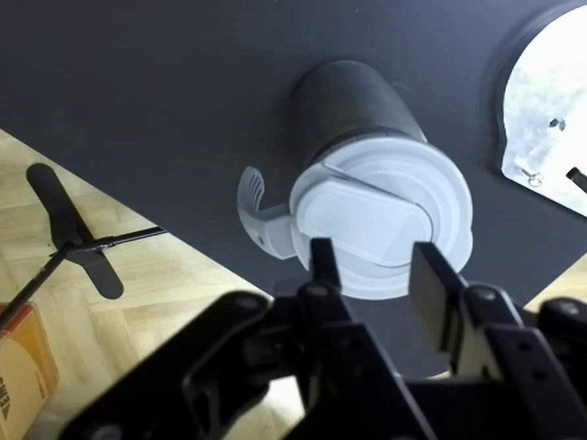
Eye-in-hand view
> What's the distance from my viewpoint to the surface at column 21, row 58?
42.6 centimetres
> Which sits closer to the camera, the surface at column 16, row 244 or the surface at column 520, row 189, in this frame?
the surface at column 520, row 189
> Identify the one closer to the camera: the surface at column 234, row 156 or the surface at column 358, row 381.
the surface at column 358, row 381
> Along the viewing direction, how far away is the surface at column 203, row 216?
49.5 centimetres
> Report the depth value at the surface at column 243, row 430.
171.6 centimetres
